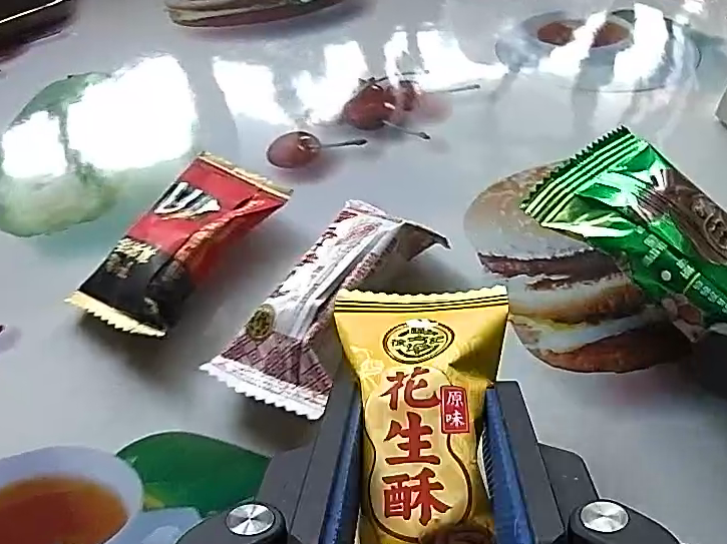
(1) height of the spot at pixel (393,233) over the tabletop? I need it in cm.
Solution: 1.8
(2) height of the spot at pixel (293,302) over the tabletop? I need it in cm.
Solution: 1.9
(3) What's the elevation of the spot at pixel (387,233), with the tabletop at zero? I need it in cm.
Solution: 1.7
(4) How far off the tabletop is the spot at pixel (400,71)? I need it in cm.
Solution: 0.0
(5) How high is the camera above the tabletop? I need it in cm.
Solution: 14.4
